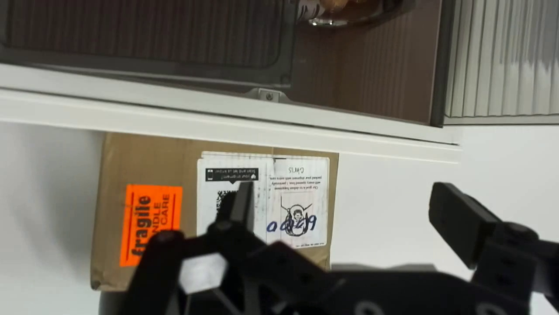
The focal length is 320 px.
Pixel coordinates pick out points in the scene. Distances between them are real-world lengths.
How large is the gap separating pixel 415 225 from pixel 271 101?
16.14 inches

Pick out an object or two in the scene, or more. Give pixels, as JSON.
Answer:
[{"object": "cardboard box", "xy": [267, 147]}]

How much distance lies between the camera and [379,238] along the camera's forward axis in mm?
536

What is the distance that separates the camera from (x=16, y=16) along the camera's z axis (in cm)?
20.3

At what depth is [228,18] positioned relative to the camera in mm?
253

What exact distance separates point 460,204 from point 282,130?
0.163 m

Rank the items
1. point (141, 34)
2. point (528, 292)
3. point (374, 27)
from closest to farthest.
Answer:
point (528, 292)
point (141, 34)
point (374, 27)

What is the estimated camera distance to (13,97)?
0.204 m

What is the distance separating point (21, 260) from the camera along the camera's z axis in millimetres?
370

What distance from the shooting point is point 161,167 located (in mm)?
308

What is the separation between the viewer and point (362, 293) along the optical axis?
7.8 cm

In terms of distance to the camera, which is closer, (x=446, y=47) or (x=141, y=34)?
(x=141, y=34)

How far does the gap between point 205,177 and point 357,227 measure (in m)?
0.298

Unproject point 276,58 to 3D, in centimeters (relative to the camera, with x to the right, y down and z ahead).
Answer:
(-0.2, -8.3, 26.8)

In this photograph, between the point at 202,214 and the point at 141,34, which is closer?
the point at 141,34

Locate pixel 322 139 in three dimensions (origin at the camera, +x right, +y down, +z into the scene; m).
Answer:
(0.039, -0.016, 0.294)

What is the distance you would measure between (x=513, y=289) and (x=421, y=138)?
0.287 meters

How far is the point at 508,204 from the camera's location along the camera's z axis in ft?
2.066
